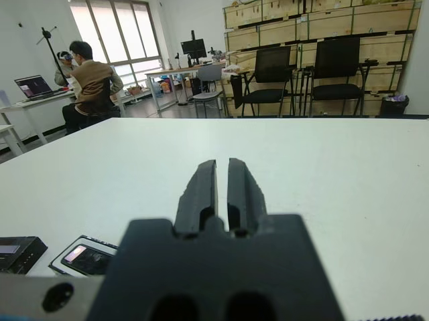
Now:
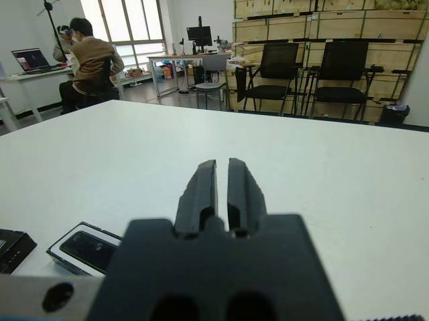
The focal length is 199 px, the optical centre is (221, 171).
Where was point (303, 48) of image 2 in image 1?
[296, 50]
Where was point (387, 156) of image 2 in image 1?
[383, 146]
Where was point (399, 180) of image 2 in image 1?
[396, 169]
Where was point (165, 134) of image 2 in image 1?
[163, 145]
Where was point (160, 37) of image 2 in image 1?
[156, 54]
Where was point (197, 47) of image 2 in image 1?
[192, 60]
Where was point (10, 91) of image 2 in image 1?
[15, 118]
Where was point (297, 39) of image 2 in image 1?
[289, 42]
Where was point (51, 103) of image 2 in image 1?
[56, 126]
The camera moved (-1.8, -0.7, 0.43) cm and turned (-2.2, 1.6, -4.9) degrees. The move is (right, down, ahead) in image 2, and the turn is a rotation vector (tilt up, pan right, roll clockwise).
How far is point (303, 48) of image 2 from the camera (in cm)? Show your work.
Same point in image 1: (296, 50)
Lens distortion: small
With the camera's turn undone = (296, 50) rotated by (2.2, -1.6, 4.9) degrees = (302, 47)
Parallax in x = 302 − 303 = -1 px, too small to triangulate
Estimated depth ≈ 225.9 cm
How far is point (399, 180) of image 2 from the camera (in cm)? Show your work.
Same point in image 1: (396, 169)
Lens distortion: small
With the camera's turn undone = (396, 169) rotated by (2.2, -1.6, 4.9) degrees = (386, 176)
Parallax in x = 386 − 399 = -13 px
Pixels from centre = 386 − 221 = 165 px
Depth = (focal length × move right − pixels from centre × move ahead) ÷ parallax = (199 × (-1.8) − 165 × 0.43) ÷ (-13) = (-358.2 − 70.95) ÷ (-13) = -429.15 ÷ (-13) = 33.0 cm
